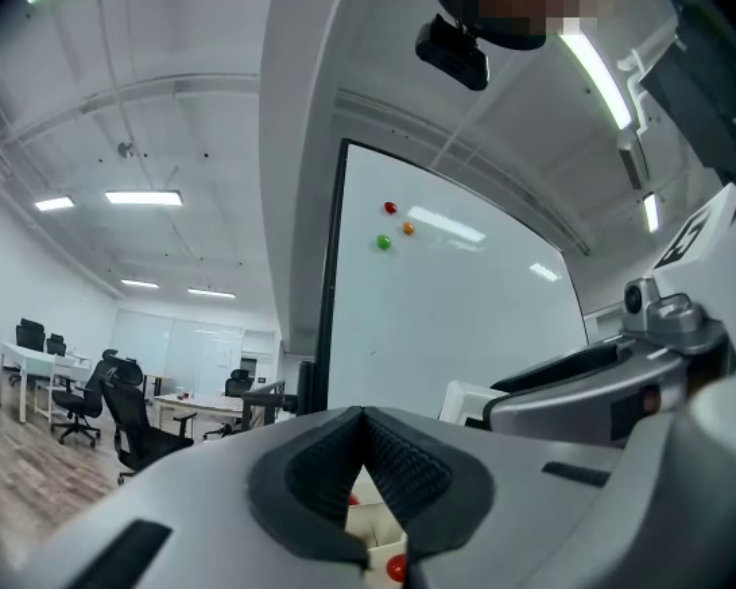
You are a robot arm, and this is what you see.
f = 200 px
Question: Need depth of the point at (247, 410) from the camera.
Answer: In camera coordinates, the point at (247, 410) has a depth of 37.6 in.

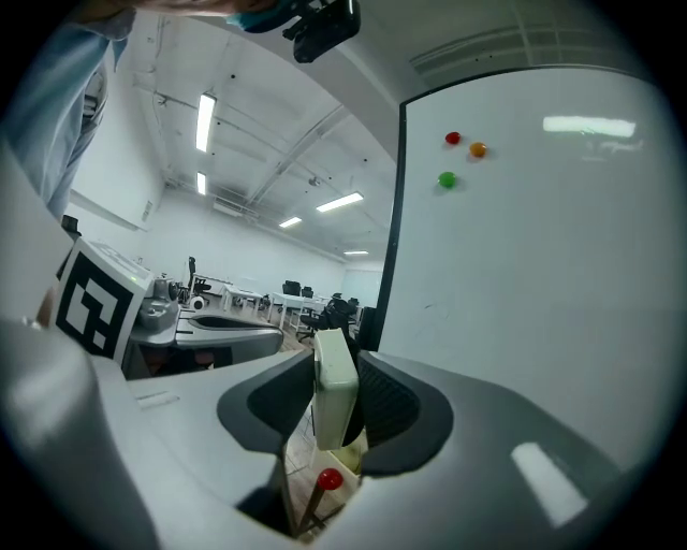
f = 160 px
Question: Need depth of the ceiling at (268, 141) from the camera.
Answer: In camera coordinates, the ceiling at (268, 141) has a depth of 83.6 in.

